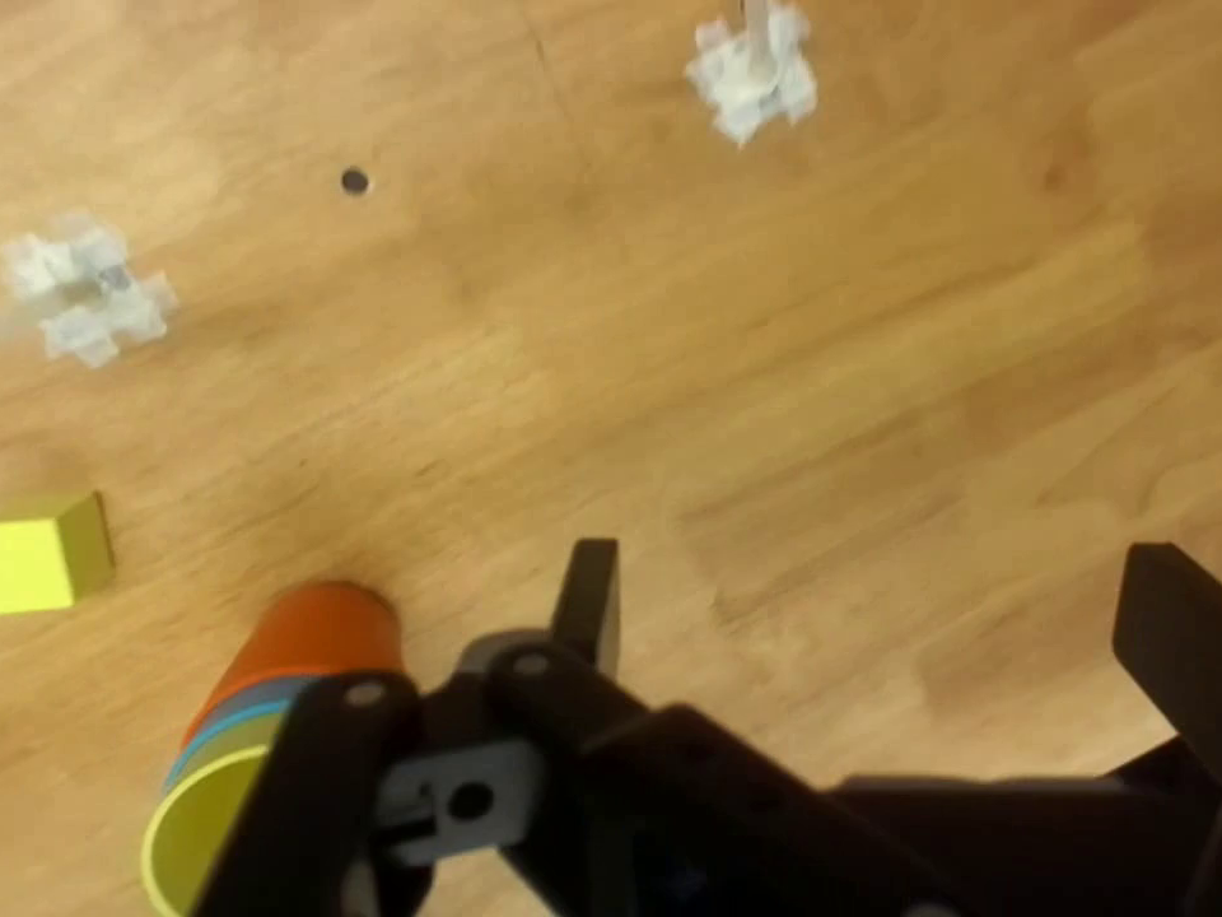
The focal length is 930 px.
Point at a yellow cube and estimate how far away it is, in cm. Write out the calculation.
Location: (38, 545)
Edges: (29, 499), (50, 609)
Span in the image = sqrt((50 - 29)^2 + (609 - 499)^2) = 112 px
True span: about 4.0 cm
Depth = focal length * true span / span in the image = 930 * 4.0 / 112 = 33.2 cm
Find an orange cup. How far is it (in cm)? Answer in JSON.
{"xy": [326, 632], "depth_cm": 33.8}
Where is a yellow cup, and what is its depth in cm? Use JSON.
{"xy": [185, 851], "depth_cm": 28.8}
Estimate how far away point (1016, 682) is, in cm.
49.4
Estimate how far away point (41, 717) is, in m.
0.377
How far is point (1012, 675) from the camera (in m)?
0.492
